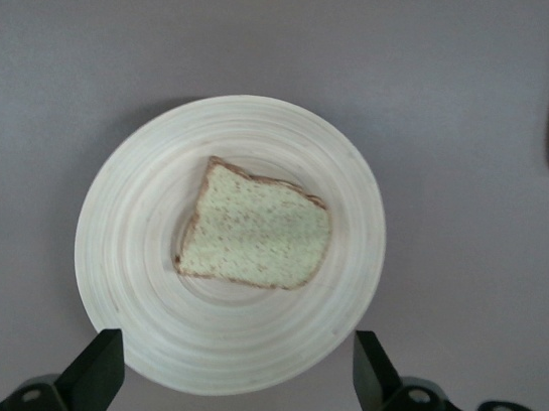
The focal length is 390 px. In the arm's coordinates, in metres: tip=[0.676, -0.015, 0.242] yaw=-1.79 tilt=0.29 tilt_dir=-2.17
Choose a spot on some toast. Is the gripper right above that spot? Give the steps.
Toast: at (255, 226)
Going straight down, the gripper lands at: (191, 231)
Error right in the image ≈ 0.060 m
Error up in the image ≈ 0.000 m
Image right, in the arm's axes = (cos(yaw), sin(yaw)) = (cos(-1.79), sin(-1.79)) = (-0.217, -0.976)
Image up, in the arm's axes = (-sin(yaw), cos(yaw)) = (0.976, -0.217)
Move = error right × image right + error up × image up = 0.060 × (-0.217, -0.976) + 0.000 × (0.976, -0.217) = (-0.013, -0.059) m
Goal = tip + move = (0.676, -0.015) + (-0.013, -0.059) = (0.663, -0.074) m
Distance to move = √((-0.013)² + (-0.059)²) = 0.060 m
Lined up (within 0.02 m)? 0.060 ≥ 0.02, so no
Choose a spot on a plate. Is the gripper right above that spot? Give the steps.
Plate: at (140, 263)
Going straight down, the gripper lands at: (191, 231)
Error right in the image ≈ -0.048 m
Error up in the image ≈ -0.031 m
Image right, in the arm's axes = (cos(yaw), sin(yaw)) = (cos(-1.79), sin(-1.79)) = (-0.217, -0.976)
Image up, in the arm's axes = (-sin(yaw), cos(yaw)) = (0.976, -0.217)
Move = error right × image right + error up × image up = -0.048 × (-0.217, -0.976) + (-0.031) × (0.976, -0.217) = (-0.020, 0.054) m
Goal = tip + move = (0.676, -0.015) + (-0.020, 0.054) = (0.656, 0.039) m
Distance to move = √((-0.020)² + 0.054²) = 0.058 m
Lined up (within 0.02 m)? 0.058 ≥ 0.02, so no
